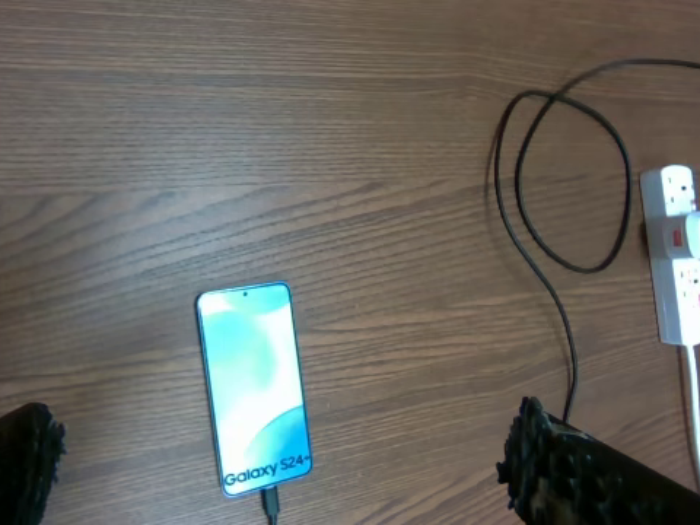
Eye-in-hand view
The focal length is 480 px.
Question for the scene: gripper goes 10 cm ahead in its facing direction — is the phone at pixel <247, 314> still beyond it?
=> yes
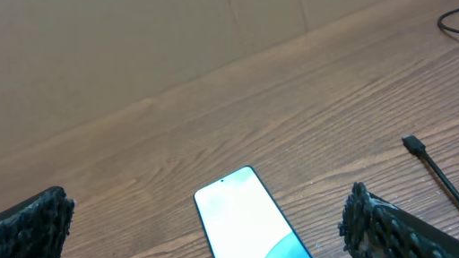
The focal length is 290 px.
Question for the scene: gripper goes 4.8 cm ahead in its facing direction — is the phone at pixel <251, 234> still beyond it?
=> yes
